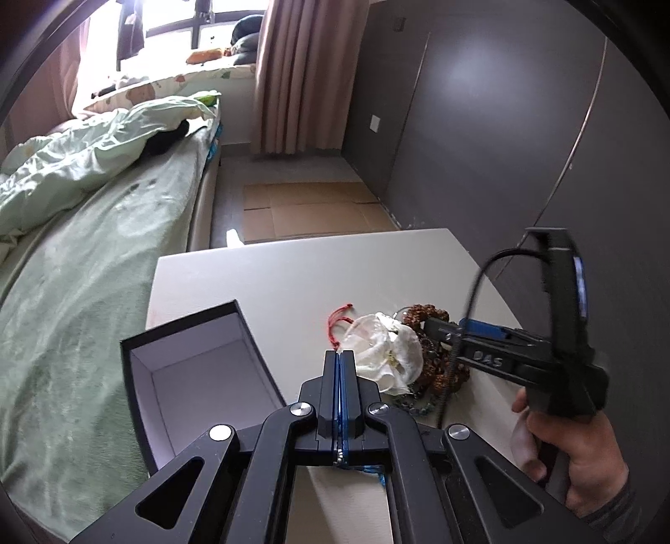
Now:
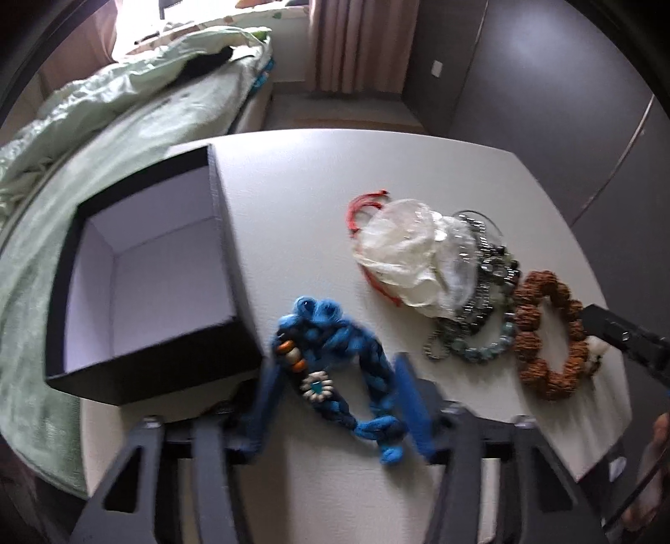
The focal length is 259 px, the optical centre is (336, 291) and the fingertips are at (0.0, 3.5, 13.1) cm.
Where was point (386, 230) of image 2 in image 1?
[356, 342]
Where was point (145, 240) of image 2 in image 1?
[177, 360]
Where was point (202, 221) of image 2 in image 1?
[228, 344]
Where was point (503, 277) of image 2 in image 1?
[434, 354]
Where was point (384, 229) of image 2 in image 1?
[354, 342]
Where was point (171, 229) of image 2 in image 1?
[200, 352]
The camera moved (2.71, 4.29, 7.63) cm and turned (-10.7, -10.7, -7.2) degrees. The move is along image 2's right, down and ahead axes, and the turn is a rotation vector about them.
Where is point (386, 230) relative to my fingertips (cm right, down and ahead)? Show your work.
In image 1: (356, 342)
Lens distortion: small
With the camera's turn undone = (356, 342) rotated by (10.7, 10.7, 7.2) degrees = (401, 299)
Shift in y = 299 - 230 = 69 px
Pixels from centre = 299 - 291 = 8 px
Depth = (focal length * move down - pixels from centre * move ahead) / shift = (259 * 4.29 - 8 * 7.63) / 69 = (1111.11 - 61.04) / 69 = 1050.07 / 69 = 15.2 cm
Right of the camera = (x - centre x) * depth / focal length = (386 - 336) * 15.2 / 259 = 2.9 cm
Down from the camera = (y - centre y) * depth / focal length = (230 - 291) * 15.2 / 259 = -3.6 cm
Offset = (right, down, depth) - fingertips = (2.9, -3.6, 15.2) - (0.0, 3.5, 13.1) = (2.9, -7.1, 2.1) cm
Between the fingers? no
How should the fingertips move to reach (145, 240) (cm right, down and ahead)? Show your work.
In image 1: (177, 360)
Lens distortion: too large to triangulate
Depth ≈ 14.2 cm
Right of the camera ≈ -13.4 cm
Down from the camera ≈ -3.6 cm
Offset = (right, down, depth) - fingertips = (-13.4, -3.6, 14.2) - (0.0, 3.5, 13.1) = (-13.4, -7.1, 1.1) cm
Between the fingers? no
